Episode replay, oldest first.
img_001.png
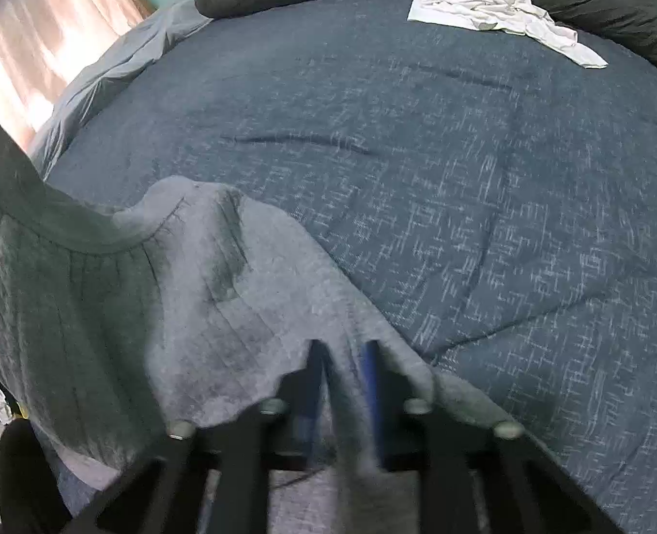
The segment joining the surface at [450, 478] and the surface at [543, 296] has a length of 14.7cm.
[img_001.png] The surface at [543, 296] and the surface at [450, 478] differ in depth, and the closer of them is the surface at [450, 478].
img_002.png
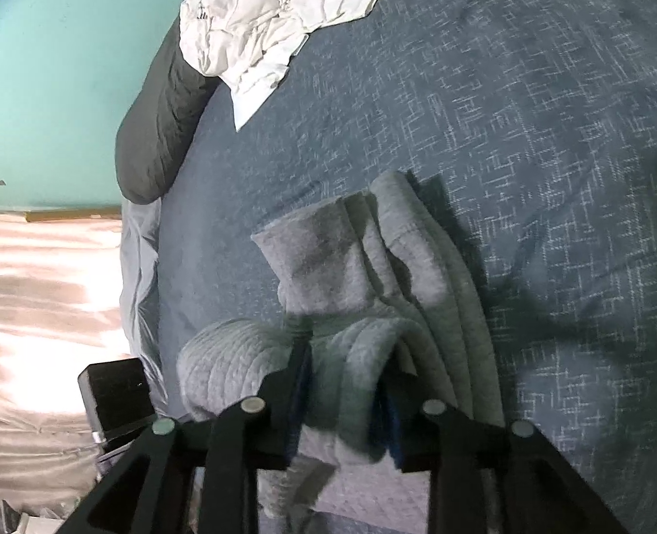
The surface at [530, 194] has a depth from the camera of 13.1cm.
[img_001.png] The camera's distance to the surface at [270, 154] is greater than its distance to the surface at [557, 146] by 8.1cm.
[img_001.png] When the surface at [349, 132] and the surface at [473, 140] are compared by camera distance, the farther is the surface at [349, 132].
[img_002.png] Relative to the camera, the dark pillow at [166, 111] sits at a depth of 60.4cm.
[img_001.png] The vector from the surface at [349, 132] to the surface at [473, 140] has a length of 11.3cm.
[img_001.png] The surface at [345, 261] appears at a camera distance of 18.9cm.
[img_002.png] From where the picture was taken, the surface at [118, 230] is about 163.7cm away.
